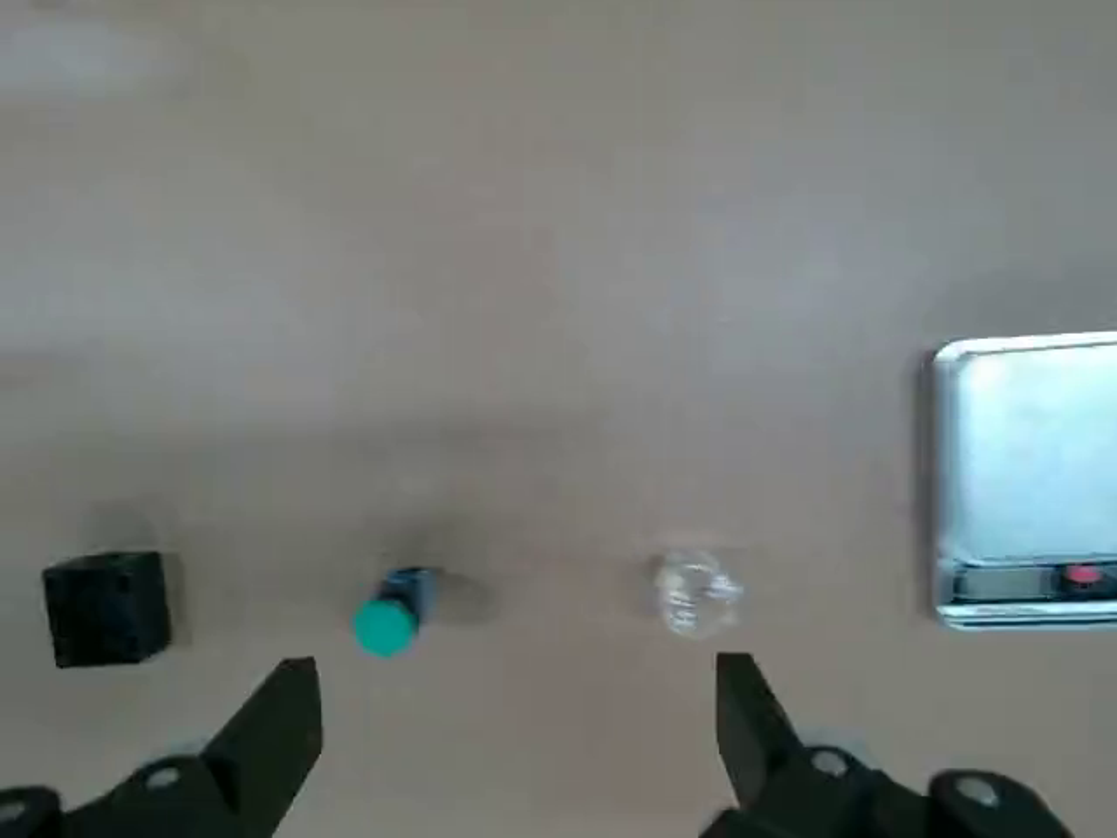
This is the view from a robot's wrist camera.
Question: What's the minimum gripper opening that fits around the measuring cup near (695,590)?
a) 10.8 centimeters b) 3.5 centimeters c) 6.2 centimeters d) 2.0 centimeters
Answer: c

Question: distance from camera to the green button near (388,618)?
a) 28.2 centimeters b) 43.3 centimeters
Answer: b

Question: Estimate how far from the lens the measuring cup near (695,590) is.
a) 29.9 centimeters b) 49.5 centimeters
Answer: b

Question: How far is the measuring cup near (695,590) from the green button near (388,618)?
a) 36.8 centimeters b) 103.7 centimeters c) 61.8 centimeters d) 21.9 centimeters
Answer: d

